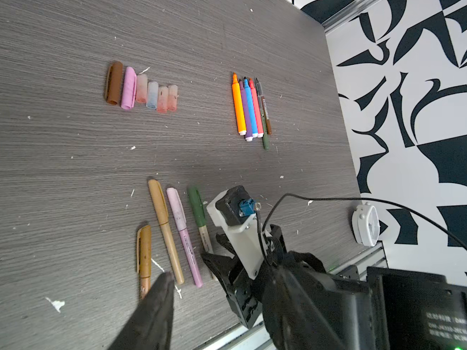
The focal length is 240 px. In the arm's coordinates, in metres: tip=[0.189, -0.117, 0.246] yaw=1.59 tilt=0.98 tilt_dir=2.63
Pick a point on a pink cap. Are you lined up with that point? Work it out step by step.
Pink cap: pixel (130, 75)
Spot straight below the gripper: (94, 256)
Error right in the image ≈ 0.008 m
Error up in the image ≈ 0.223 m
Image right, in the arm's axes = (cos(yaw), sin(yaw)) = (cos(1.59), sin(1.59)) = (-0.019, 1.000)
Image up, in the arm's axes = (-sin(yaw), cos(yaw)) = (-1.000, -0.019)
Move = error right × image right + error up × image up = 0.008 × (-0.019, 1.000) + 0.223 × (-1.000, -0.019) = (-0.223, 0.004) m
Target = tip + move = (0.189, -0.117) + (-0.223, 0.004) = (-0.034, -0.113) m
Distance to move = √((-0.223)² + 0.004²) = 0.223 m
Lined up (within 0.02 m)? 0.223 ≥ 0.02, so no
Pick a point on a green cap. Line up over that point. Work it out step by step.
Green cap: pixel (194, 196)
Spot straight below the gripper: (94, 256)
Error right in the image ≈ 0.129 m
Error up in the image ≈ 0.076 m
Image right, in the arm's axes = (cos(yaw), sin(yaw)) = (cos(1.59), sin(1.59)) = (-0.019, 1.000)
Image up, in the arm's axes = (-sin(yaw), cos(yaw)) = (-1.000, -0.019)
Move = error right × image right + error up × image up = 0.129 × (-0.019, 1.000) + 0.076 × (-1.000, -0.019) = (-0.078, 0.128) m
Target = tip + move = (0.189, -0.117) + (-0.078, 0.128) = (0.111, 0.011) m
Distance to move = √((-0.078)² + 0.128²) = 0.150 m
Lined up before moving (within 0.02 m)? 0.150 ≥ 0.02, so no
